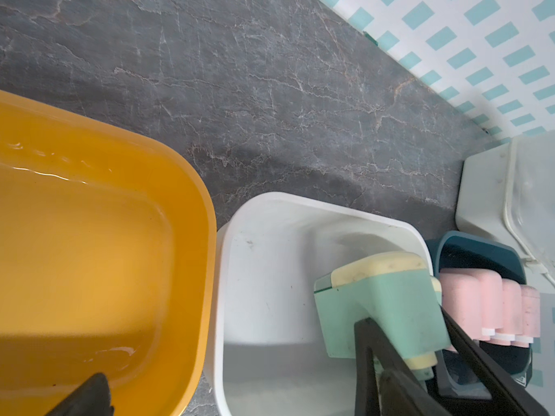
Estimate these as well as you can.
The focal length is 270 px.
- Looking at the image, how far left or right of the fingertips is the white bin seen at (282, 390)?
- Right 3.8 centimeters
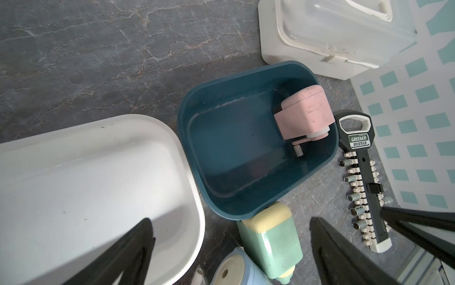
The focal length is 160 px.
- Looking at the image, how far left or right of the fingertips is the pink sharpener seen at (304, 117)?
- Right 11.2 centimeters
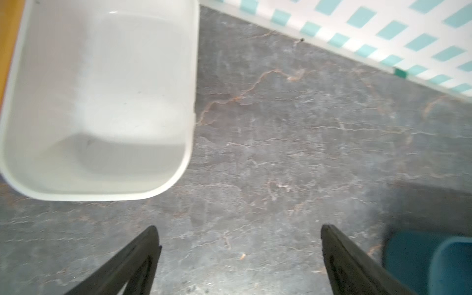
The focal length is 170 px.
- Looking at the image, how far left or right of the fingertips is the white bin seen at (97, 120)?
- Left 18.4 centimeters
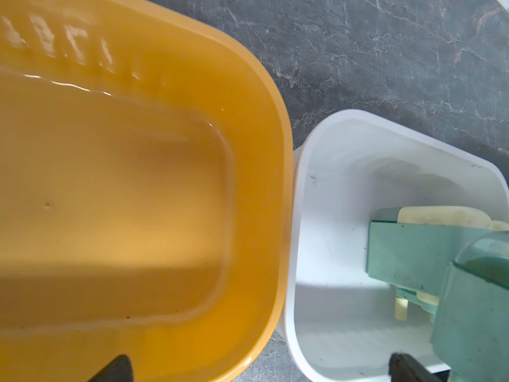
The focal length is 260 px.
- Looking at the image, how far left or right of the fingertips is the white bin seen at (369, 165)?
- Right 10.1 centimeters
